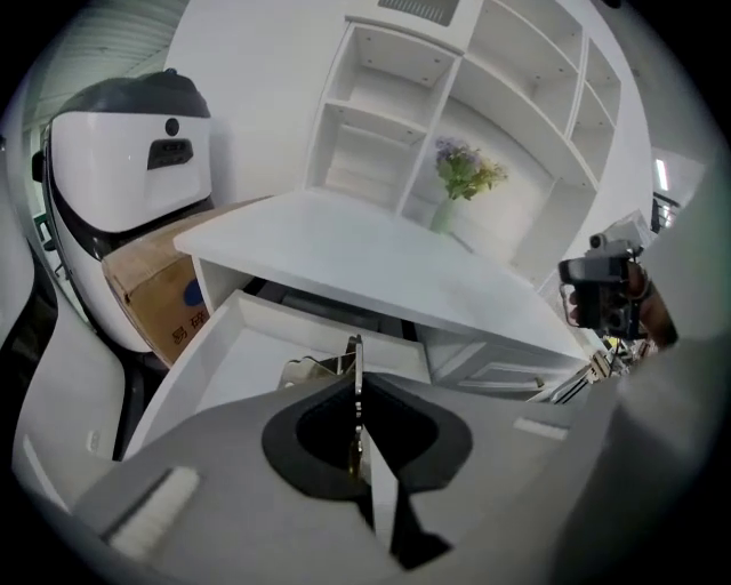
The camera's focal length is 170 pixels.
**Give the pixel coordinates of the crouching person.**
I'd need a view that shows the crouching person, and this one doesn't.

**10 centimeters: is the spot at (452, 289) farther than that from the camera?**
yes

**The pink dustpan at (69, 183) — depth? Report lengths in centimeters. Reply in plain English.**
I can't answer that: there isn't a pink dustpan in the photo.

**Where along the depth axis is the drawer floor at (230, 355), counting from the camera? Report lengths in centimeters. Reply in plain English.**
Looks like 25.1 centimeters.

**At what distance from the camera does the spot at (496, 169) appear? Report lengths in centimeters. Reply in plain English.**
Around 42.5 centimeters.

